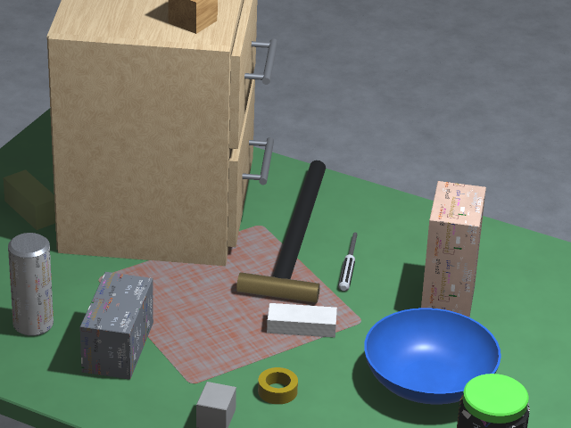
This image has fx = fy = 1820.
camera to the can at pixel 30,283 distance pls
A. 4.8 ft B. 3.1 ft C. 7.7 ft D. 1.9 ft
C
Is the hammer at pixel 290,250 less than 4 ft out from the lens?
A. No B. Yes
A
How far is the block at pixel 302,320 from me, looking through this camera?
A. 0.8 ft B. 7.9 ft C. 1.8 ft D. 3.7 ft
B
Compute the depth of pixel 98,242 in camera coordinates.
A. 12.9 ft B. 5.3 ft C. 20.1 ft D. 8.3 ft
D
